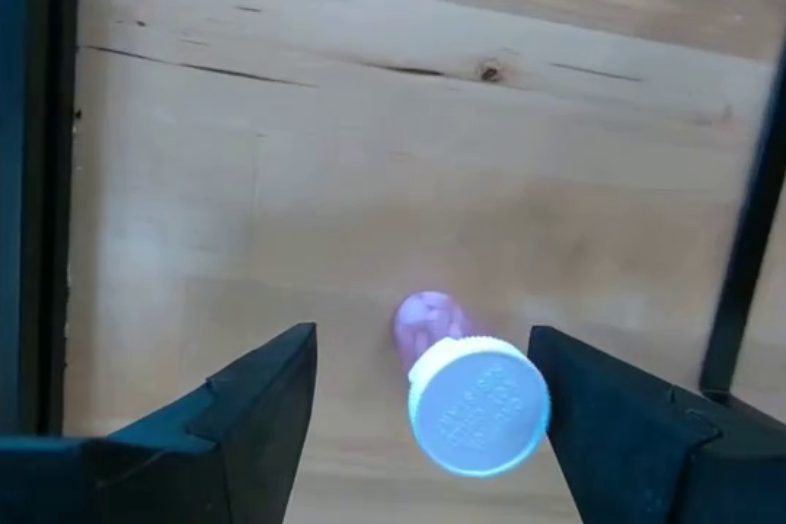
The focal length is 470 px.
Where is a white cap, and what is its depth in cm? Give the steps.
Position in the image: (478, 393)
Edge pixels: (409, 406), (549, 406)
Apparent size = 549 − 409 = 140 px
Real size ≈ 2.6 cm
Depth = focal length × real size ÷ apparent size = 470 × 2.6 ÷ 140 = 8.7 cm
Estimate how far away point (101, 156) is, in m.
0.13
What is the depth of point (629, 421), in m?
0.07
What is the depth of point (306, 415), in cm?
9.6
